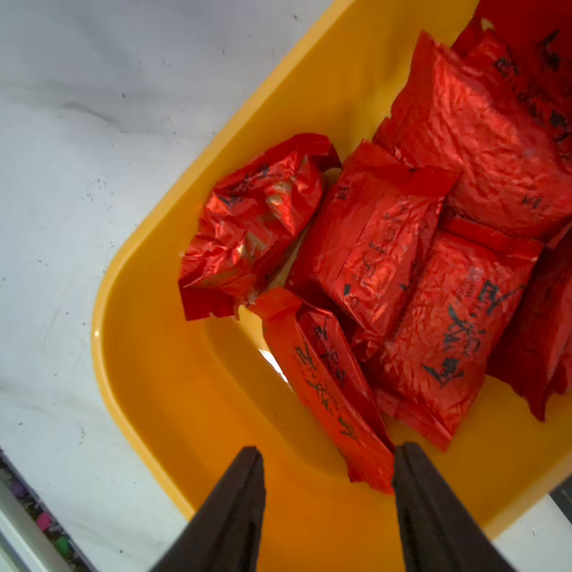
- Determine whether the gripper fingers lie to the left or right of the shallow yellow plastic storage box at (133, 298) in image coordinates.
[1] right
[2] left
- 1
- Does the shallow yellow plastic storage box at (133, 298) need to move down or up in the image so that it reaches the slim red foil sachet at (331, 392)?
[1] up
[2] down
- 2
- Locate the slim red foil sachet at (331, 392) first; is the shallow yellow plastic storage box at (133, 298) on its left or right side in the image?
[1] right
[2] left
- 2
